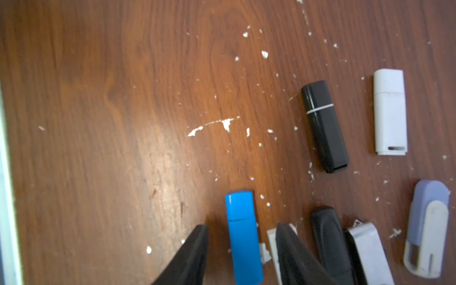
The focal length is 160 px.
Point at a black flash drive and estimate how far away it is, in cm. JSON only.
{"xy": [319, 104], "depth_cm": 10.9}
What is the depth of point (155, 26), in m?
0.12
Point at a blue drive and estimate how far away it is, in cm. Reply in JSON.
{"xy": [239, 200], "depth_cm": 10.3}
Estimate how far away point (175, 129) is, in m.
0.11
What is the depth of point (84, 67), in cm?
10.8
